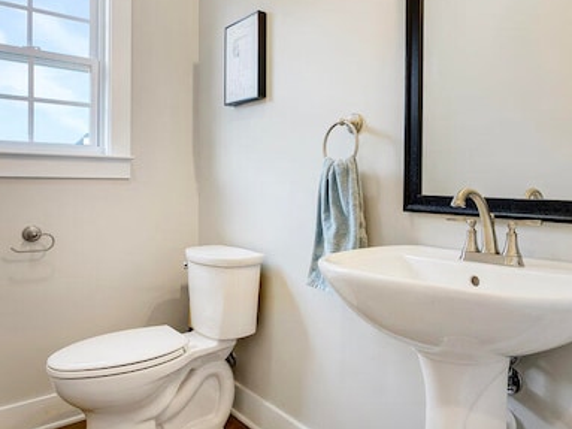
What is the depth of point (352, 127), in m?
1.451
